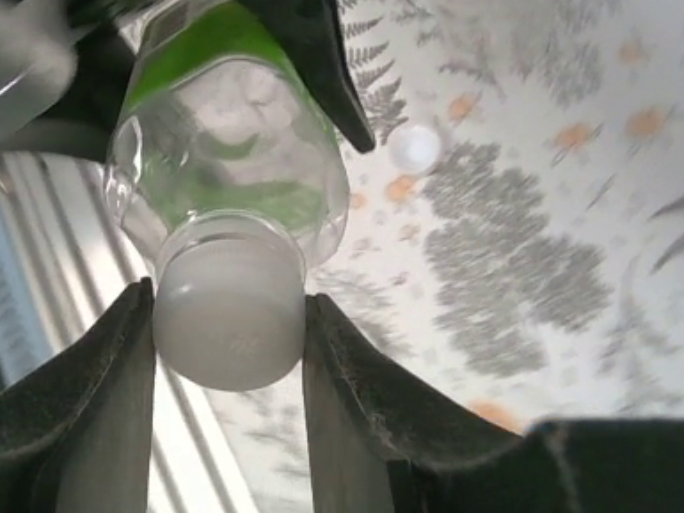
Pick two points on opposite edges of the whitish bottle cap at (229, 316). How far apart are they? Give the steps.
True size ≈ 3.0 cm
Endpoints: (229, 238), (229, 389)
Size in pixels = 389 - 238 = 151 px
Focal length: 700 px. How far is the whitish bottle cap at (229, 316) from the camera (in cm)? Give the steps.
Depth = focal length * true size / size in pixels = 700 * 3.0 / 151 = 13.9 cm
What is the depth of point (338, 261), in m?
0.414
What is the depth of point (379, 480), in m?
0.069
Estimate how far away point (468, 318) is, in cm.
38.0
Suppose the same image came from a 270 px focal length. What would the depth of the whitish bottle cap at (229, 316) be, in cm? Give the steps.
Depth = focal length * true size / size in pixels = 270 * 3.0 / 151 = 5.4 cm
